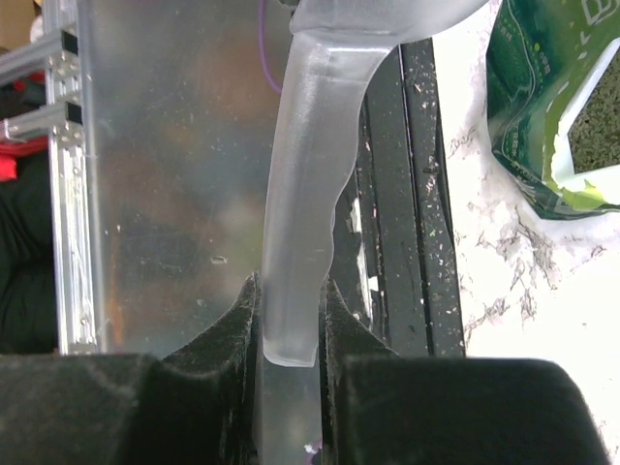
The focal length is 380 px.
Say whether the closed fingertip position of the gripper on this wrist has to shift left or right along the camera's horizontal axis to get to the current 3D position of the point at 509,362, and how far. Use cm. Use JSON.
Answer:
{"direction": "right", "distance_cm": 2.4}

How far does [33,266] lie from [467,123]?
0.82m

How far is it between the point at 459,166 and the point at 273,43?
10.92 inches

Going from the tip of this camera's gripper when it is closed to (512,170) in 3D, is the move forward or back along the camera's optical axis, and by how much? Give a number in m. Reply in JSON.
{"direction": "forward", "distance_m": 0.153}

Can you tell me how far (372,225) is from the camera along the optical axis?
430mm

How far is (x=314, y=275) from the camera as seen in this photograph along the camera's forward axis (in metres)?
0.12

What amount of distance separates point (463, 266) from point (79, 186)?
594 mm

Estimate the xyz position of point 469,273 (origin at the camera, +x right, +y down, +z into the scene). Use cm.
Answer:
(16.0, 4.0, 38.7)

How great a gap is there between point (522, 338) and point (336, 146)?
35.4cm

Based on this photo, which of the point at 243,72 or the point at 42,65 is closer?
the point at 243,72

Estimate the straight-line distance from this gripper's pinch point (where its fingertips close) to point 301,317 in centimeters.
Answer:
2.4

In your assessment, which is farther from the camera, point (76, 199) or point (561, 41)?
point (76, 199)

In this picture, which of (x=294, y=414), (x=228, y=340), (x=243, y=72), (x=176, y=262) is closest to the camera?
(x=228, y=340)

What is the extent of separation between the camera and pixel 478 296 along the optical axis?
0.38 meters

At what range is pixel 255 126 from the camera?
0.49 m

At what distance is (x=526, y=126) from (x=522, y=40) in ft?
0.23

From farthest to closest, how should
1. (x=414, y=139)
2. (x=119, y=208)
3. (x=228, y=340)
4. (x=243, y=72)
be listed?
(x=119, y=208) → (x=243, y=72) → (x=414, y=139) → (x=228, y=340)

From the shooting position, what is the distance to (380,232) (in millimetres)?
426

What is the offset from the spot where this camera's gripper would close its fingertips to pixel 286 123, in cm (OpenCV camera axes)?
(-0.1, -5.1, -4.3)

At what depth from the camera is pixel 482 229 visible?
38.4cm

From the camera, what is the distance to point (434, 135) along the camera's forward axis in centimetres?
41.3

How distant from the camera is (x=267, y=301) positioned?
11.4 centimetres

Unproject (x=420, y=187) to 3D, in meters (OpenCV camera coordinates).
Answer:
(0.121, -0.052, 0.423)

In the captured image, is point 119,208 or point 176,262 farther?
point 119,208

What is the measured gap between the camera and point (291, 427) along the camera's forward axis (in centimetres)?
46.1

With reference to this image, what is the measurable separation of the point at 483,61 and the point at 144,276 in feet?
1.70

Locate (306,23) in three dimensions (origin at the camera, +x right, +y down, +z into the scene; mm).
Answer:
(-1, -52, 93)
